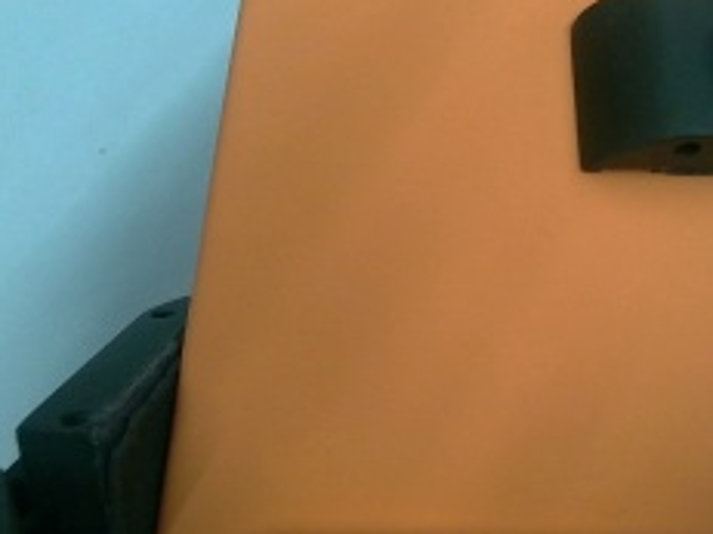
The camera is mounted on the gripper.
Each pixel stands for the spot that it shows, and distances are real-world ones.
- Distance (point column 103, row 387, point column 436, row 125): 4.7 cm
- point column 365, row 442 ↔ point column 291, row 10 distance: 5.7 cm
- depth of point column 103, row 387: 7.1 cm
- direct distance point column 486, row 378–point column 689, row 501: 2.4 cm
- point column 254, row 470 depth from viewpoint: 7.2 cm
